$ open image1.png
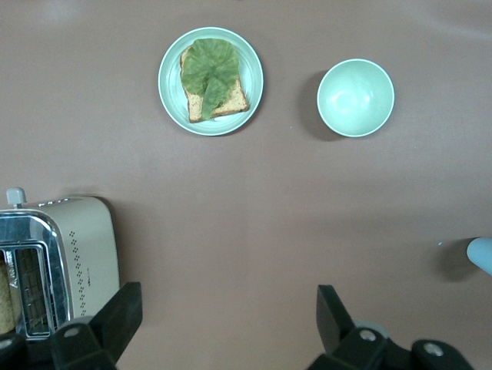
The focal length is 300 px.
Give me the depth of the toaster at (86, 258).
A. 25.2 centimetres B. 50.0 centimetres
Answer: B.
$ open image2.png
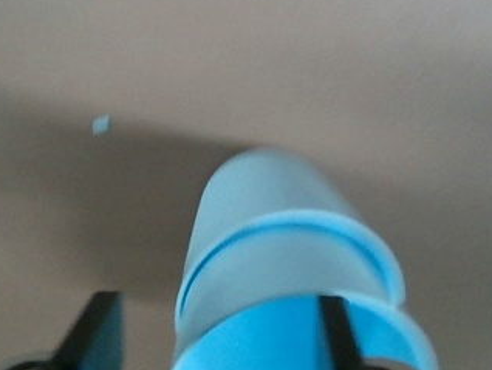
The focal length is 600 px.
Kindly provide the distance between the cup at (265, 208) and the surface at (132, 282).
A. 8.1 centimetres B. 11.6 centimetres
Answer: B.
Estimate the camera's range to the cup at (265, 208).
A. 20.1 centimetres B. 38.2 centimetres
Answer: A.
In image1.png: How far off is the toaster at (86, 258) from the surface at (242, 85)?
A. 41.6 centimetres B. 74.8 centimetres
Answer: A.
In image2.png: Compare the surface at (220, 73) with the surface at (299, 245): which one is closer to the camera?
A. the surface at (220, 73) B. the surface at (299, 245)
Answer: B.
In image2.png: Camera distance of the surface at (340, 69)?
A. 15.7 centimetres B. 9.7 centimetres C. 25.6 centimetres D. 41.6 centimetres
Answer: C.
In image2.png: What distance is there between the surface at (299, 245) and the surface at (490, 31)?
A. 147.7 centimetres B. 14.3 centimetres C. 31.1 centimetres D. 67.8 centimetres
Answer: B.
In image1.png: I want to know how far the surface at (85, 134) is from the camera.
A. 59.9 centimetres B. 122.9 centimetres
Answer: A.
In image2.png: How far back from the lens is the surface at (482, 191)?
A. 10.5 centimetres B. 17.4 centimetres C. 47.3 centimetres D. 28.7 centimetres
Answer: D.
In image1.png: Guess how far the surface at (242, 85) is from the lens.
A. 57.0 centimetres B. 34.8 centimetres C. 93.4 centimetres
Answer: A.
